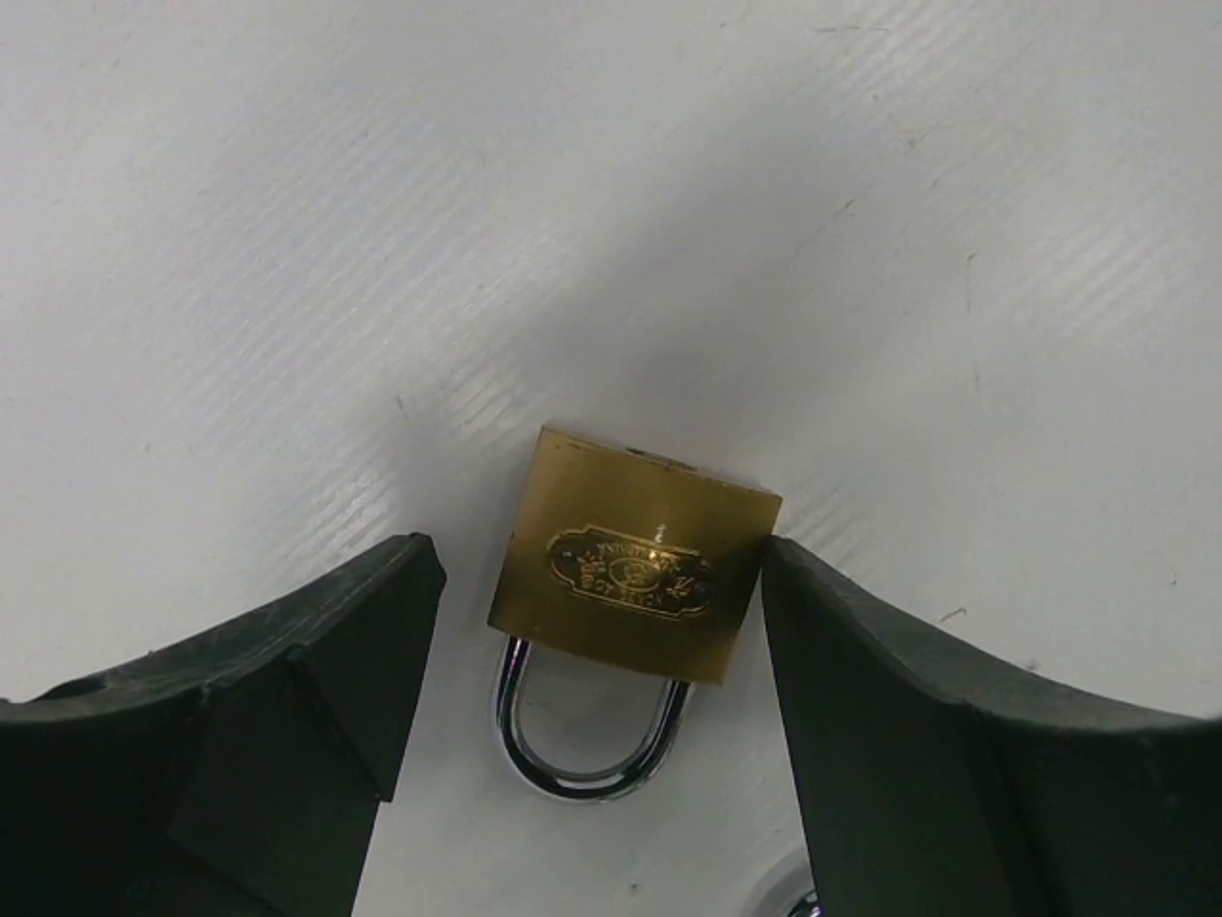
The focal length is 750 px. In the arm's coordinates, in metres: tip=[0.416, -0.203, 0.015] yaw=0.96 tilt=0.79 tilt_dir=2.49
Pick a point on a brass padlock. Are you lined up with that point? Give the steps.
Brass padlock: pixel (631, 572)
Spot straight below the gripper: (596, 547)
Offset right in the image ≈ 0.006 m
Offset up in the image ≈ -0.003 m
Image right, in the arm's axes = (cos(yaw), sin(yaw)) = (cos(0.96), sin(0.96)) = (0.574, 0.819)
Image up, in the arm's axes = (-sin(yaw), cos(yaw)) = (-0.819, 0.574)
Move = offset right × image right + offset up × image up = 0.006 × (0.574, 0.819) + (-0.003) × (-0.819, 0.574) = (0.006, 0.003) m
Goal = tip + move = (0.416, -0.203) + (0.006, 0.003) = (0.422, -0.200) m
Length of the move = √(0.006² + 0.003²) = 0.007 m
Lined up (within 0.02 m)? 0.007 < 0.02, so yes
